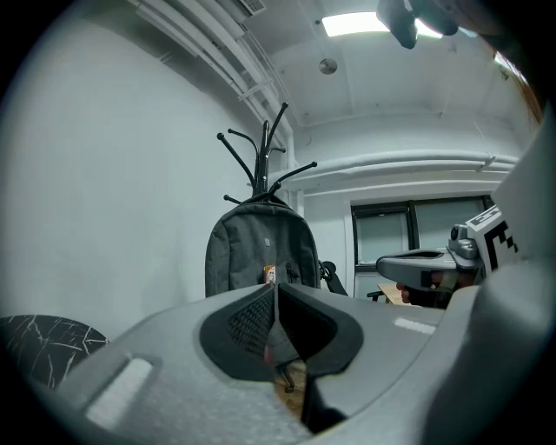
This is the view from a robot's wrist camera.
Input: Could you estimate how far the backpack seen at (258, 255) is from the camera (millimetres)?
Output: 320 mm.
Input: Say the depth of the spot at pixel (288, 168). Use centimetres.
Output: 148.6 cm.
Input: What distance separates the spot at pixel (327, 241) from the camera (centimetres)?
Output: 160.2 cm.
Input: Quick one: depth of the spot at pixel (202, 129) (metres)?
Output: 0.943 m.
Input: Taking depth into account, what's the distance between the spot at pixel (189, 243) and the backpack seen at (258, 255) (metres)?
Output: 0.797 m.
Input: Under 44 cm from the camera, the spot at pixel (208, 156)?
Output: No.
